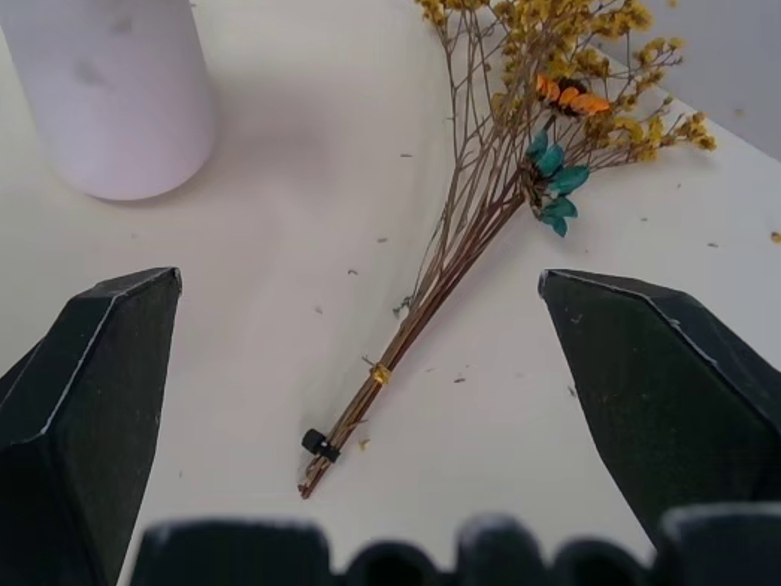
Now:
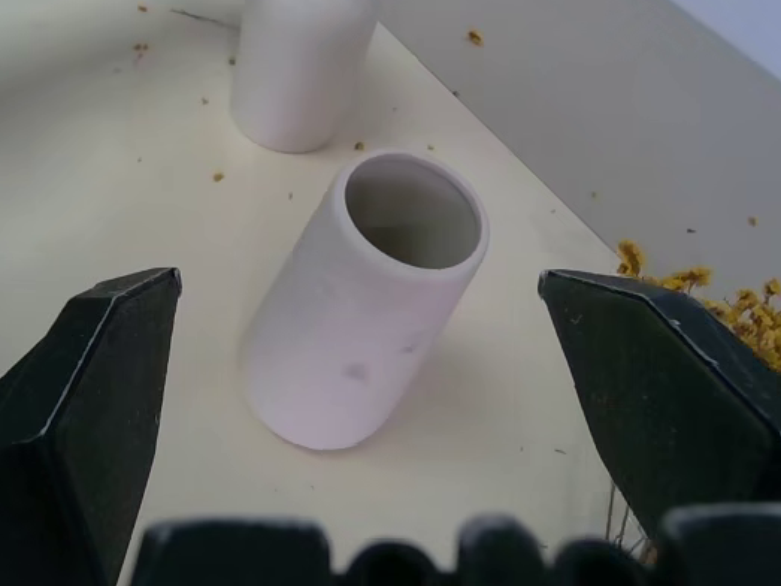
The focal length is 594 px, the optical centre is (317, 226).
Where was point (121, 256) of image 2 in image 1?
out of view
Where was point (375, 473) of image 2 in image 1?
[206, 213]
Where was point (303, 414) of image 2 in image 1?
[97, 162]
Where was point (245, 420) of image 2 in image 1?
[62, 193]
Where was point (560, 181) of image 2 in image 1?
out of view
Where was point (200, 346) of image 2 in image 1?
[7, 137]
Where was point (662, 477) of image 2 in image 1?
on the gripper
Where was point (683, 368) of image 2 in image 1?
on the gripper
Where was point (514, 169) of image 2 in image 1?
out of view
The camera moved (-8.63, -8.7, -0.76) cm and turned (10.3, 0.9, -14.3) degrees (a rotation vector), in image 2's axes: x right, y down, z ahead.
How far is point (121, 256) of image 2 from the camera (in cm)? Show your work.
In image 1: out of view, so can't triangulate
Estimated depth ≈ 31.2 cm
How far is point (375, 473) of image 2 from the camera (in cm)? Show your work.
In image 1: (206, 213)
Lens distortion: small
Without the rotation = (206, 213) rotated by (-10.3, -0.9, 14.3) degrees = (189, 291)
Disparity in x = 189 − 375 = -186 px
Pixels from centre = 189 − 317 = -128 px
Depth = (focal length × move right − pixels from centre × move ahead) ÷ disparity = (594 × (-8.63) − (-128) × (-0.76)) ÷ (-186) = (-5126.22 − 97.28) ÷ (-186) = -5223.5 ÷ (-186) = 28.1 cm
